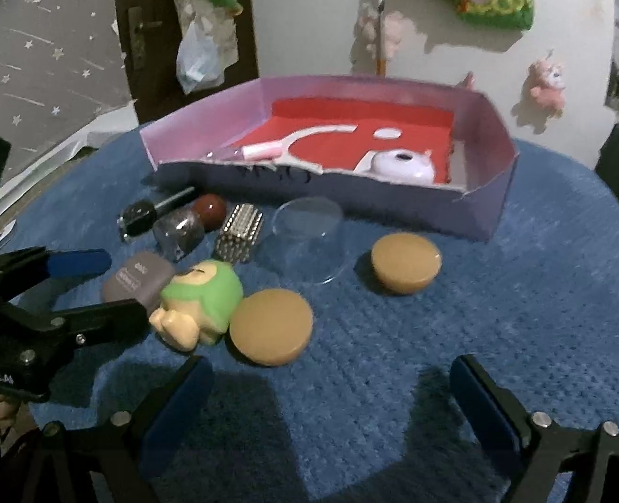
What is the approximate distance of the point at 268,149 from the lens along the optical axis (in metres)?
0.28

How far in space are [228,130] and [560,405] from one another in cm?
42.0

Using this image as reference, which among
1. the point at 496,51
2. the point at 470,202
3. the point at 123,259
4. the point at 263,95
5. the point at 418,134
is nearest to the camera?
the point at 470,202

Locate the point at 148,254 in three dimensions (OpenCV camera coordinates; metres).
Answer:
(-0.105, 0.000, 0.169)

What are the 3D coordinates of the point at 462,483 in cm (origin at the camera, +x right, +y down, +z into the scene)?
(5.7, 8.7, 7.2)

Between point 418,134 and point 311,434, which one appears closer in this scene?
point 311,434

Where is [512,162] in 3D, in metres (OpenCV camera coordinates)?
(0.112, -0.053, 0.129)

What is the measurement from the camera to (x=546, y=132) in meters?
0.93

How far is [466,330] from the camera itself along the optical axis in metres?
0.12

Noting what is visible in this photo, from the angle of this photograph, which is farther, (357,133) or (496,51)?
(496,51)

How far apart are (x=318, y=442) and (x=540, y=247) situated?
194 mm

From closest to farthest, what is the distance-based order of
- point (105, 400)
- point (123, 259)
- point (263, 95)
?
point (105, 400) → point (123, 259) → point (263, 95)

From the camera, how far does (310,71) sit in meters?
1.27

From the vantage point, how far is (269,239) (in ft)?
0.63

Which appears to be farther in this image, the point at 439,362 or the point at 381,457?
the point at 439,362

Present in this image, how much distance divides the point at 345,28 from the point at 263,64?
0.49 m

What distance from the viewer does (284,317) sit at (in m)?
0.12

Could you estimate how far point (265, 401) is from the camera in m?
0.11

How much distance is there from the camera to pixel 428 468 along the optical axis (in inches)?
3.16

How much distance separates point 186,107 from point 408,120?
267 mm

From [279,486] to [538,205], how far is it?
28.2 cm

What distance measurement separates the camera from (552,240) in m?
0.17

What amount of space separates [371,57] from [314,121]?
1.06 m
